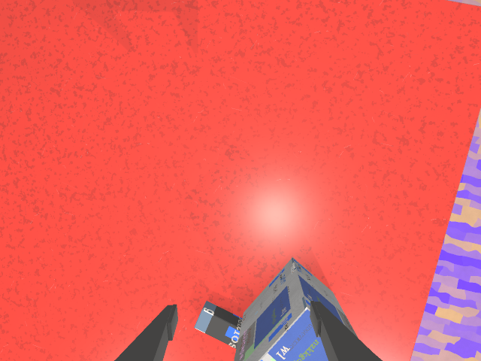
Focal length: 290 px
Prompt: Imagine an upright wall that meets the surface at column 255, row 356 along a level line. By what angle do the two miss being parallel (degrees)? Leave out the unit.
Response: 0

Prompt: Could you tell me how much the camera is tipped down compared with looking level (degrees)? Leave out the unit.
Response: 84

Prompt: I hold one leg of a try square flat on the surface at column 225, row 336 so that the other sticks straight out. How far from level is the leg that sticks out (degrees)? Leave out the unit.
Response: 90

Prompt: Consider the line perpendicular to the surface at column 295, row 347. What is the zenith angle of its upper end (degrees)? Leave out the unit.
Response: 0

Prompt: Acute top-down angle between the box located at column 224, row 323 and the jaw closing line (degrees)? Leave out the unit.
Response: 25

